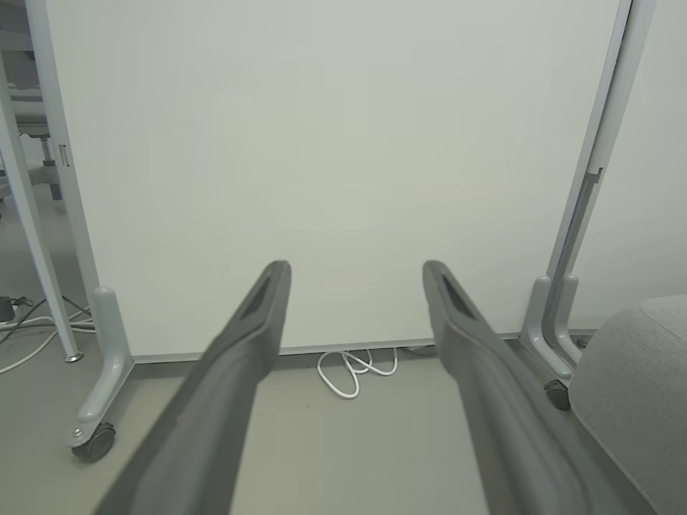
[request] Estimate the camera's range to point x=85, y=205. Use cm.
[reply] 63.6 centimeters
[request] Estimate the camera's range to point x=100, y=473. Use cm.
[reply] 61.4 centimeters
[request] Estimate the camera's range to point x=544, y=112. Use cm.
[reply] 64.6 centimeters
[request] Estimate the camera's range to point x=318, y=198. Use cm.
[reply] 67.3 centimeters
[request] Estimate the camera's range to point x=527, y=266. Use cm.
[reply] 79.2 centimeters
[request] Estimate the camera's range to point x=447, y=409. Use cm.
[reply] 74.6 centimeters
